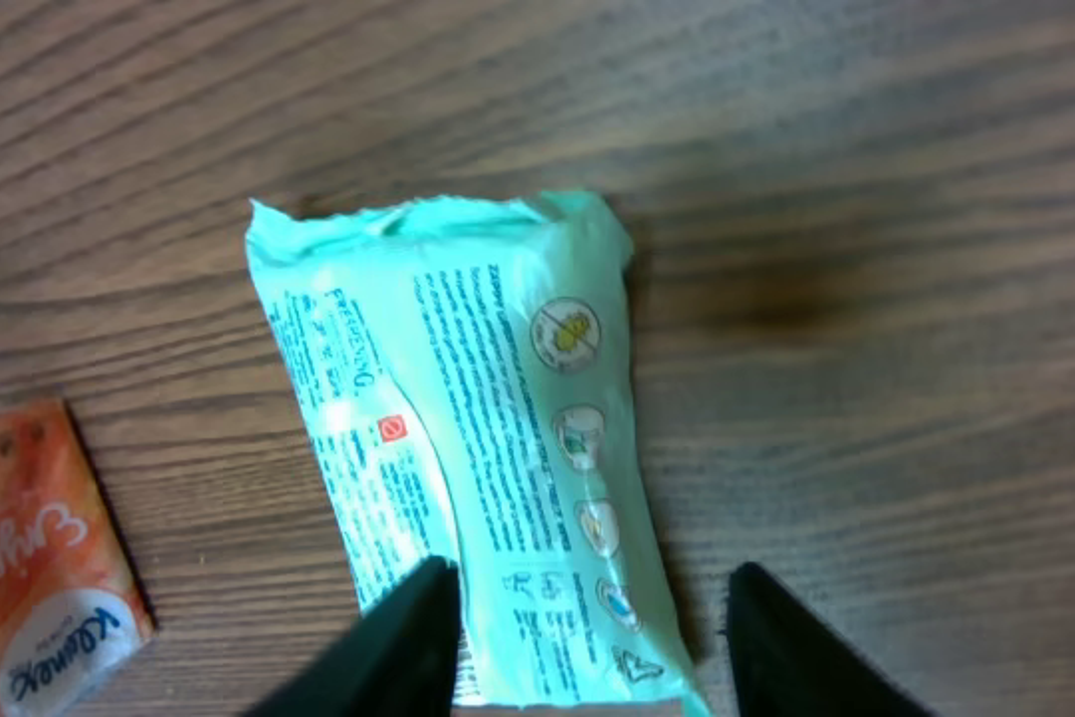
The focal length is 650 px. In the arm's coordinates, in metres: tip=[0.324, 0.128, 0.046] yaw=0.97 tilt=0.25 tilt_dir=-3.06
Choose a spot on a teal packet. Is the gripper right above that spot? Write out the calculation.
Teal packet: pixel (442, 299)
Going straight down, the gripper lands at: (633, 469)
Gap right in the picture: about -0.036 m
Gap up in the picture: about 0.038 m
Picture right, in the arm's axes = (cos(yaw), sin(yaw)) = (cos(0.97), sin(0.97)) = (0.565, 0.825)
Picture up, in the arm's axes = (-sin(yaw), cos(yaw)) = (-0.825, 0.565)
Move = gap right * picture right + gap up * picture up = -0.036 * (0.565, 0.825) + 0.038 * (-0.825, 0.565) = (-0.052, -0.008) m
Goal = tip + move = (0.324, 0.128) + (-0.052, -0.008) = (0.272, 0.120) m
Length of the move = sqrt((-0.052)^2 + (-0.008)^2) = 0.053 m
Lined up (within 0.02 m)? 0.053 >= 0.02, so no
